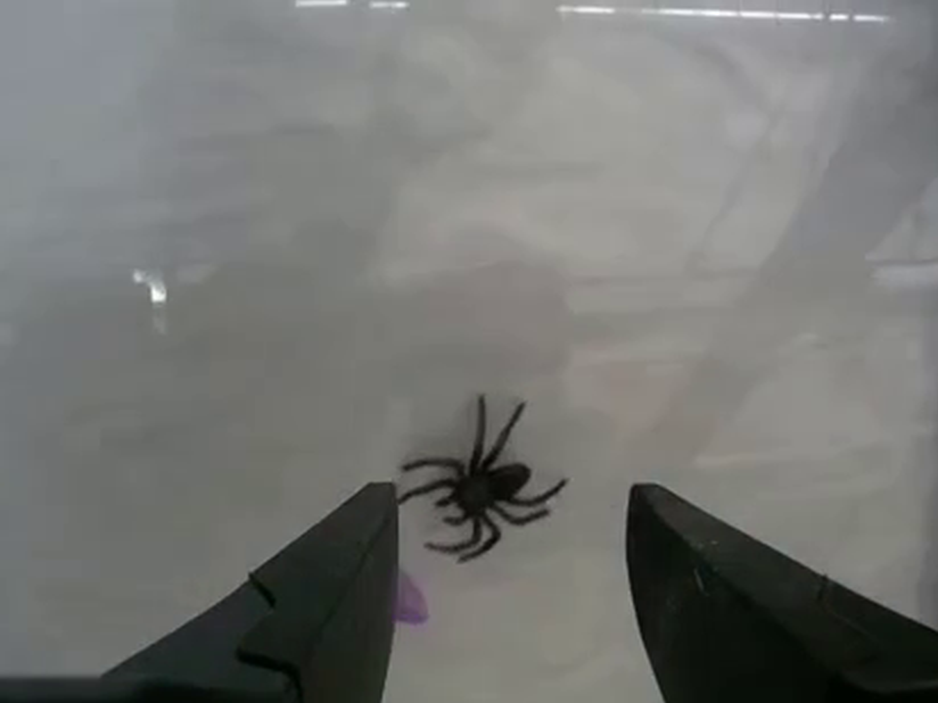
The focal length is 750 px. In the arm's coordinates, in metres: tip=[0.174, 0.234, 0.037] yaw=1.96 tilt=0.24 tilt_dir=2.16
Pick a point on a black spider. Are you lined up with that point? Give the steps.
Black spider: pixel (481, 488)
Spot straight below the gripper: (467, 439)
Gap right in the picture ≈ 0.003 m
Gap up in the picture ≈ -0.011 m
Picture right, in the arm's axes = (cos(yaw), sin(yaw)) = (cos(1.96), sin(1.96)) = (-0.379, 0.925)
Picture up, in the arm's axes = (-sin(yaw), cos(yaw)) = (-0.925, -0.379)
Move = gap right · picture right + gap up · picture up = 0.003 · (-0.379, 0.925) + (-0.011) · (-0.925, -0.379) = (0.009, 0.007) m
Target = tip + move = (0.174, 0.234) + (0.009, 0.007) = (0.183, 0.241) m
Distance to move = √(0.009² + 0.007²) = 0.011 m
Lined up (within 0.02 m)? 0.011 < 0.02, so yes
